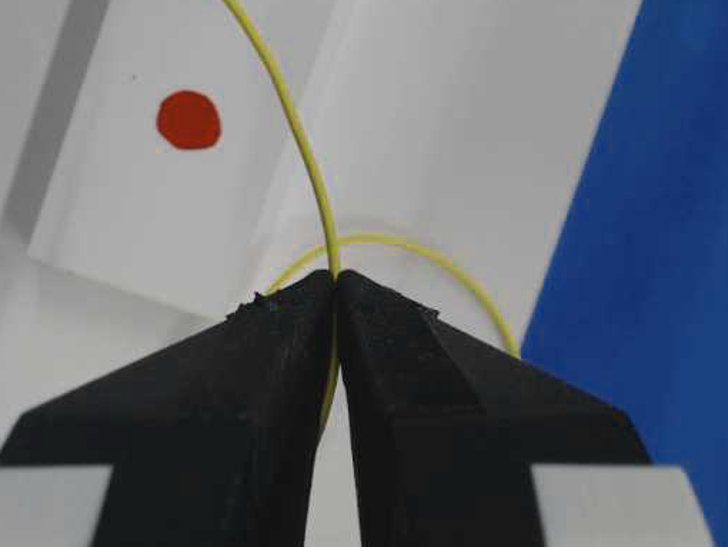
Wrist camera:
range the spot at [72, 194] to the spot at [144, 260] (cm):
2.5
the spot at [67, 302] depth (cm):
25.3
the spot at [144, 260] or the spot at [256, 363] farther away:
spot at [144, 260]
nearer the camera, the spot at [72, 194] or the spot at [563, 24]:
spot at [72, 194]
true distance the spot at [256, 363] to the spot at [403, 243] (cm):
17.6
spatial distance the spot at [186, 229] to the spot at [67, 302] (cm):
4.4
